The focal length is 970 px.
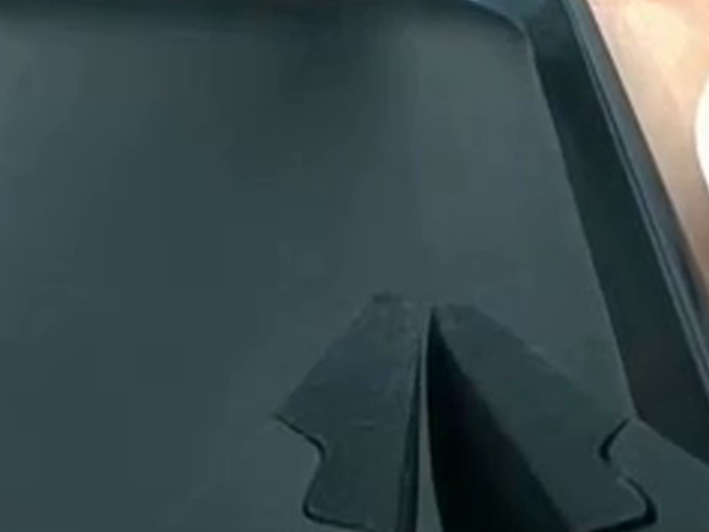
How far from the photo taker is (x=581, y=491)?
6.6 centimetres

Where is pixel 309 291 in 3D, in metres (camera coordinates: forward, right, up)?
(0.272, -0.013, -0.006)

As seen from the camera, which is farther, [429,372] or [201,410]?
[201,410]

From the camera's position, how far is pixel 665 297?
9.86 inches

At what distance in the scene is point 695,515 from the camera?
0.063m

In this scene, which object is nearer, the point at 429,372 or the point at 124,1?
the point at 429,372

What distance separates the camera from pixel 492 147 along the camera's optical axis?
0.330 metres

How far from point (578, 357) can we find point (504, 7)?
8.04 inches

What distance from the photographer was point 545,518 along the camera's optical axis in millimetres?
65

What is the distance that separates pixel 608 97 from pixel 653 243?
6.7 centimetres

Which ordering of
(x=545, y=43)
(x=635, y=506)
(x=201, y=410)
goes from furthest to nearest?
(x=545, y=43)
(x=201, y=410)
(x=635, y=506)

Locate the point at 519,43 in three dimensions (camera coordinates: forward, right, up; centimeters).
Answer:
(38.8, 6.7, 9.1)

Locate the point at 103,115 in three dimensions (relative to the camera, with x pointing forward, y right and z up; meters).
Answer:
(0.339, -0.089, 0.054)

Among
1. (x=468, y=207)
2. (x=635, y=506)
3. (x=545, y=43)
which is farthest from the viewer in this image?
(x=545, y=43)

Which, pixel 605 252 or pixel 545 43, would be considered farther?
pixel 545 43

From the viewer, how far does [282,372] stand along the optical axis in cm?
24.9

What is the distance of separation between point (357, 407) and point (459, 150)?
10.13 inches

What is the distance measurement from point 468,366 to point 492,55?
309 millimetres

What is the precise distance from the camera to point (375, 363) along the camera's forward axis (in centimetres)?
8.8

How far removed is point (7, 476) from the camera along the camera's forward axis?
219 millimetres

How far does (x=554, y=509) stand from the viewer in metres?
0.064

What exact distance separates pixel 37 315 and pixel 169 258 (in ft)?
0.131

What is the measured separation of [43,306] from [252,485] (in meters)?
0.207
